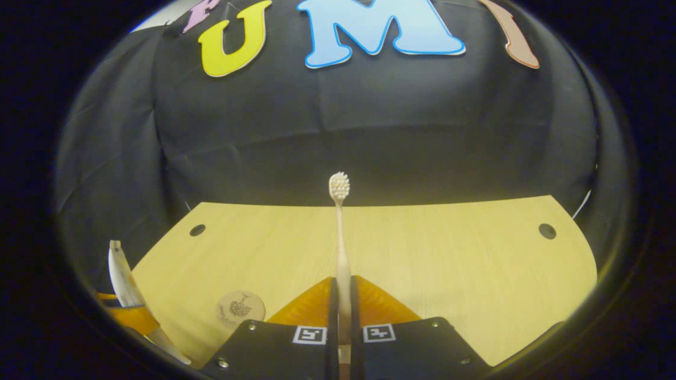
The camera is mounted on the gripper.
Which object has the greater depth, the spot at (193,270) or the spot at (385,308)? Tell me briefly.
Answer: The spot at (193,270) is farther.
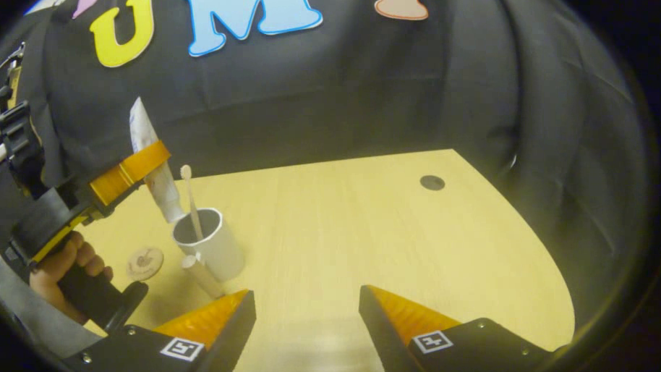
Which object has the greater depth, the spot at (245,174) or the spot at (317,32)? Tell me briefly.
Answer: The spot at (245,174) is farther.
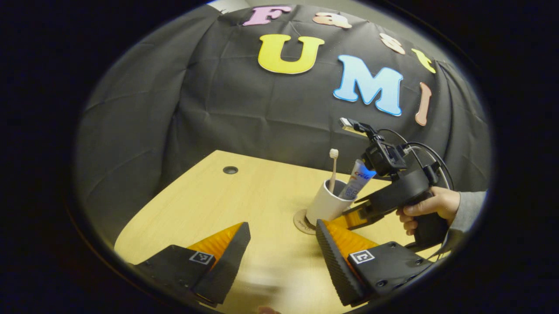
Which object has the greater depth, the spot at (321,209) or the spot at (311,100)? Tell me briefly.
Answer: The spot at (311,100) is farther.
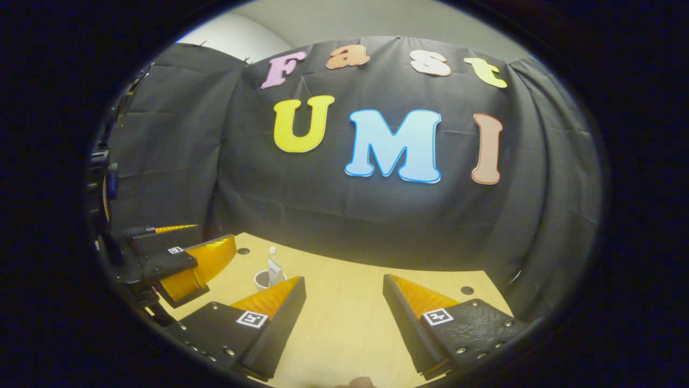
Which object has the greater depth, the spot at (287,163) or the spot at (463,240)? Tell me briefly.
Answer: The spot at (287,163) is farther.
